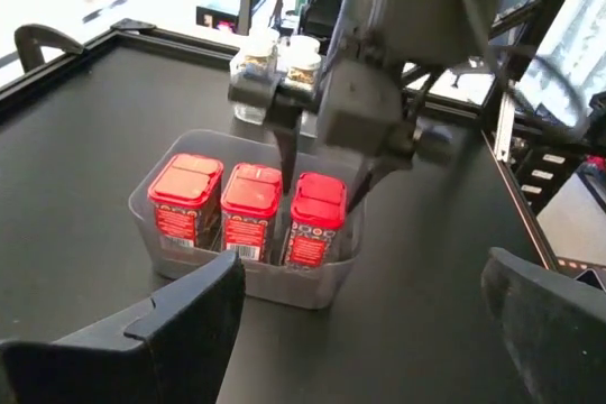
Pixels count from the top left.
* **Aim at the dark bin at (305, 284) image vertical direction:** down
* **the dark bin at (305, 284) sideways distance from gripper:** 3.2 centimetres to the left
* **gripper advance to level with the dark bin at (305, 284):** 17.8 centimetres
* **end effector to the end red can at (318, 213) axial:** 20.3 centimetres
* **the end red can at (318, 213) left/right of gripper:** left
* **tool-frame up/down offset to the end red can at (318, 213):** 6.1 centimetres down
